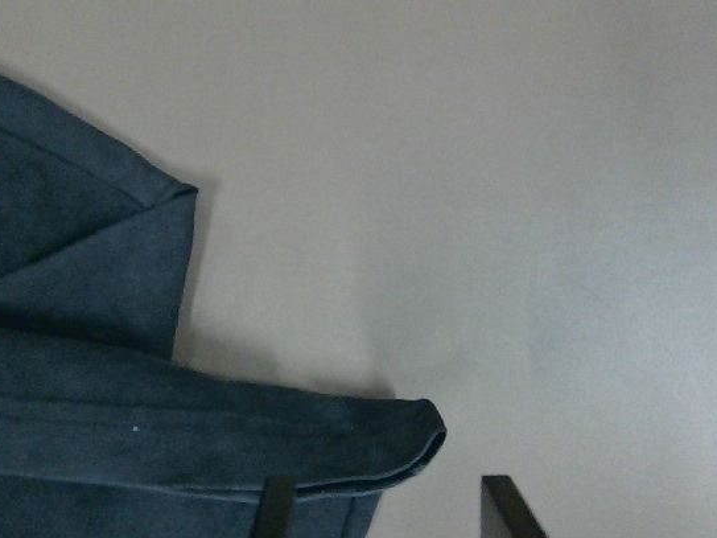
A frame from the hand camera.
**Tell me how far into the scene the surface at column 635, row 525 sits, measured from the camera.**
About 21.3cm.

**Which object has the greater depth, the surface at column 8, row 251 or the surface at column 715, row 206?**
The surface at column 715, row 206.

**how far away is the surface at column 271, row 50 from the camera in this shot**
About 21.9cm.

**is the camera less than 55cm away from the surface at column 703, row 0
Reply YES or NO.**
YES.

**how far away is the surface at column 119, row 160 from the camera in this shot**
About 20.3cm.

